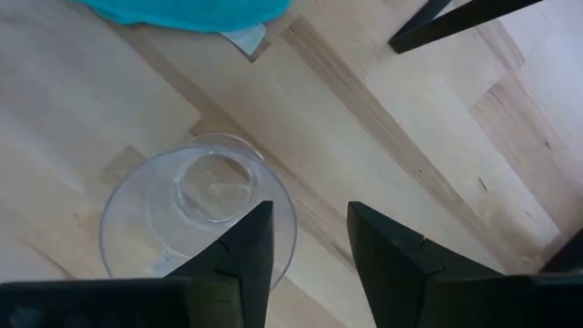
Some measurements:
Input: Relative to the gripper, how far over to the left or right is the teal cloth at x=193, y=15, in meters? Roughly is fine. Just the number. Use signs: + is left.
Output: +0.06
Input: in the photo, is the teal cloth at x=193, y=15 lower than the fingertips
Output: no
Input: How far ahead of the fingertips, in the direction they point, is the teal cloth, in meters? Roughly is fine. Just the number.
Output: 0.08
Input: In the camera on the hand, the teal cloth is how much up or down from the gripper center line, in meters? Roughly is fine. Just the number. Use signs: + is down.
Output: -0.07
